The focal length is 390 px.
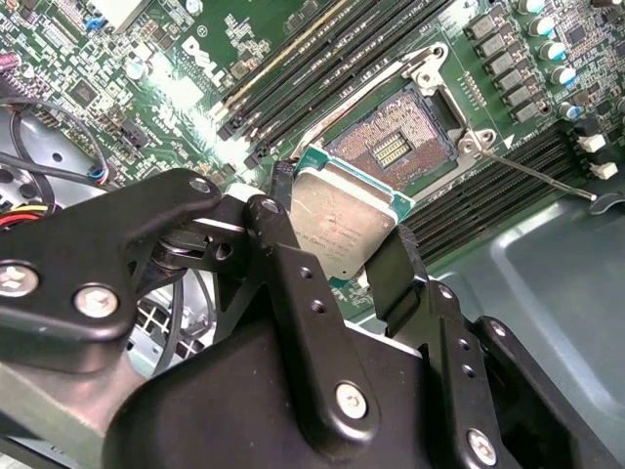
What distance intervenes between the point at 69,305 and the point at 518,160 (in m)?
0.23

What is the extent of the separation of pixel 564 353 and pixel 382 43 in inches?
6.70

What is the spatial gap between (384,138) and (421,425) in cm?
16.8

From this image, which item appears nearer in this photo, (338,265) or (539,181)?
(338,265)

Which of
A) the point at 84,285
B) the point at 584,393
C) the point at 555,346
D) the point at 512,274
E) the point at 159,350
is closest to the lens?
the point at 84,285

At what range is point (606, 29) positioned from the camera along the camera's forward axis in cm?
19.0

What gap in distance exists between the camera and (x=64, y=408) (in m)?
0.06

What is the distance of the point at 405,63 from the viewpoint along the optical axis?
197 millimetres

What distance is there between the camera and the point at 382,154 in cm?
22.2

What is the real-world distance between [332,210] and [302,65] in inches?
3.68

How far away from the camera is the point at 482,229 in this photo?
24.5cm

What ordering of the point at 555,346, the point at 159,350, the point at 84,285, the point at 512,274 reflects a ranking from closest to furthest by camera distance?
the point at 84,285
the point at 555,346
the point at 159,350
the point at 512,274

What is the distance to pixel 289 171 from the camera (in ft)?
0.48

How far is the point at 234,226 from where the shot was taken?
4.39 inches

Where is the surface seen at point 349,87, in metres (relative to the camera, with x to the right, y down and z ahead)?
(0.020, -0.076, 0.203)

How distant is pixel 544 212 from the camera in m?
0.24

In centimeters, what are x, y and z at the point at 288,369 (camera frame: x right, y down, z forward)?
(-0.4, 2.6, 7.2)

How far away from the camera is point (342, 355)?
0.239ft

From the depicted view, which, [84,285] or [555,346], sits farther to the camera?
[555,346]

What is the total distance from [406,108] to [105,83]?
0.16 meters

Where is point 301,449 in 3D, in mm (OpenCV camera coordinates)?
(-2, 35, 61)

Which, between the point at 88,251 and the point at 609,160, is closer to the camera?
the point at 88,251

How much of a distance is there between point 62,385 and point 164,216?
42 mm
